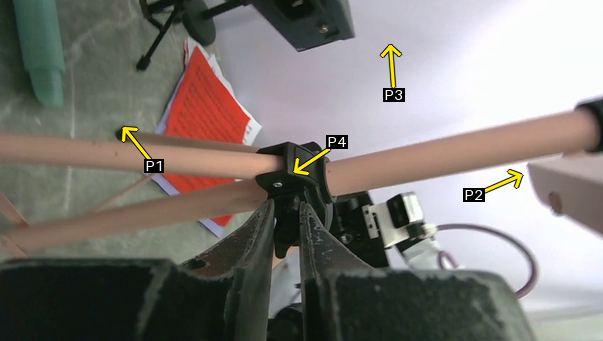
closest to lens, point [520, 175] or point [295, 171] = point [295, 171]
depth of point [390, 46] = 660 mm
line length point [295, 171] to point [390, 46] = 618 mm
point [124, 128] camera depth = 400 mm
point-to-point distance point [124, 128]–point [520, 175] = 747 mm
